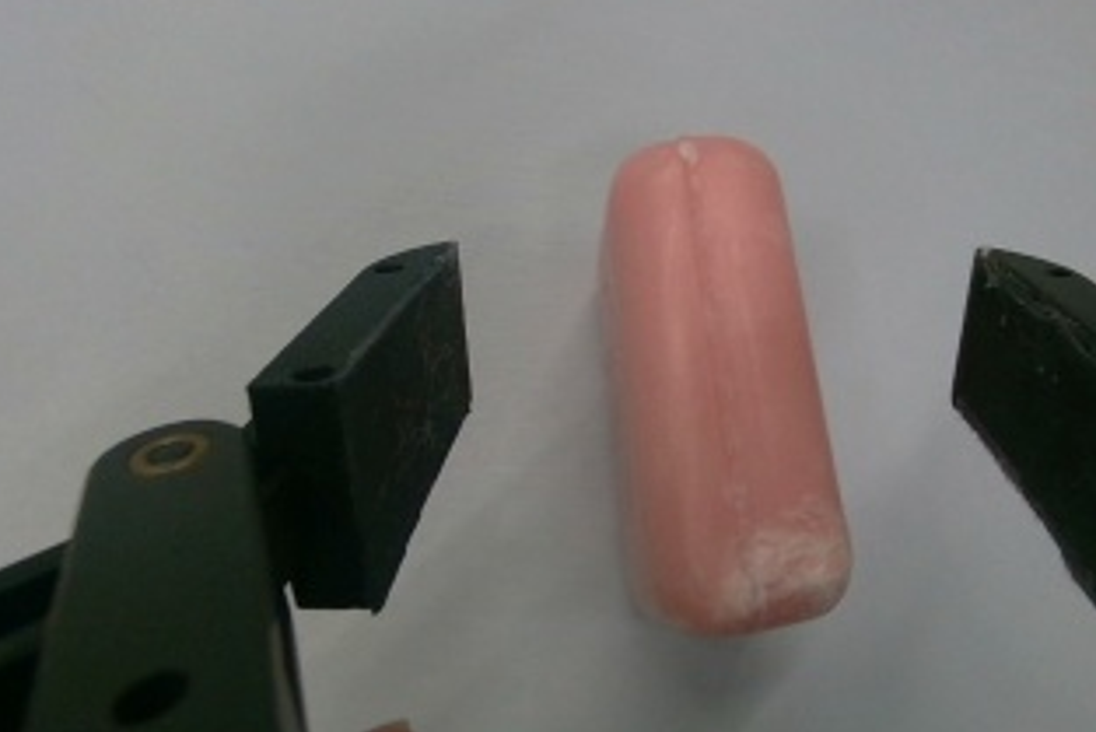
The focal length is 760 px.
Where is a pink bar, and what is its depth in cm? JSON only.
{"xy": [740, 541], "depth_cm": 10.4}
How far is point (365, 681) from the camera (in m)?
0.140
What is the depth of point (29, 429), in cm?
14.7
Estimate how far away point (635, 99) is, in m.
0.190
